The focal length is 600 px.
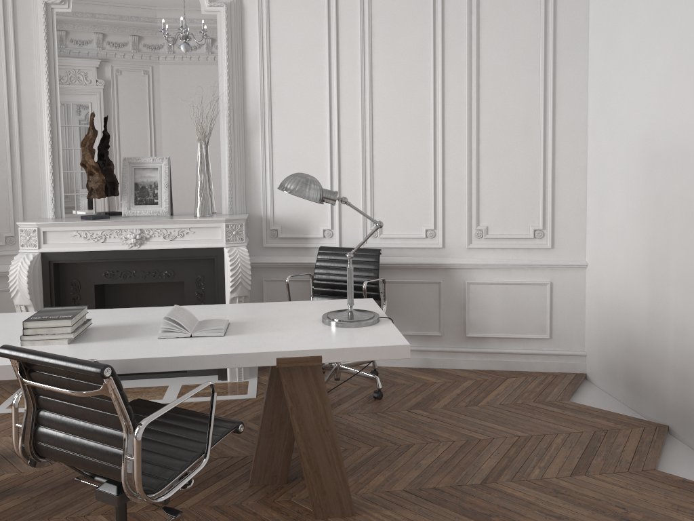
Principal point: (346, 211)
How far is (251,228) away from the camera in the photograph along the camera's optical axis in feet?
14.9

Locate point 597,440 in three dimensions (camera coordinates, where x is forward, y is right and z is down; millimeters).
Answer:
(3194, 1335, 1219)

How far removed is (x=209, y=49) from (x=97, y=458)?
3.24 meters

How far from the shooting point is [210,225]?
13.5ft

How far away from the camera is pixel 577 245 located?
13.8 ft

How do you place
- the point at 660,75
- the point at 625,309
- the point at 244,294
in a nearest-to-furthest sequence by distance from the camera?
the point at 660,75 → the point at 625,309 → the point at 244,294

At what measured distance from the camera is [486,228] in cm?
429

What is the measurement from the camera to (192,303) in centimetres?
424

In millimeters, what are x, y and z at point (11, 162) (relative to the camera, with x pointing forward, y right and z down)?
(4272, -2395, -352)

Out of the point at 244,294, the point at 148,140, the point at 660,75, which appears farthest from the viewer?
the point at 148,140

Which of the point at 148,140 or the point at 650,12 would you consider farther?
the point at 148,140

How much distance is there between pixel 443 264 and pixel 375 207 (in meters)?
0.64

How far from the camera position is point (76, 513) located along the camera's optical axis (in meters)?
2.57

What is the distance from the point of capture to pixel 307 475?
248cm

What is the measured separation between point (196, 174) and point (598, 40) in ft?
9.71

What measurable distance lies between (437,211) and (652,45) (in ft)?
5.63

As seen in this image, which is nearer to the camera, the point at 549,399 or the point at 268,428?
the point at 268,428

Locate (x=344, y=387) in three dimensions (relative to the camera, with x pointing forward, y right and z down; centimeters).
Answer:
(403, -2, 118)

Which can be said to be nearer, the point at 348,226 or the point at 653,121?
the point at 653,121

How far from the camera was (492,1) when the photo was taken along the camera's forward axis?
4183 mm

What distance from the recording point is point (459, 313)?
4367mm

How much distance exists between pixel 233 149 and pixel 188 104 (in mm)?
457

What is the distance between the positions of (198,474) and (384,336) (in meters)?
1.20
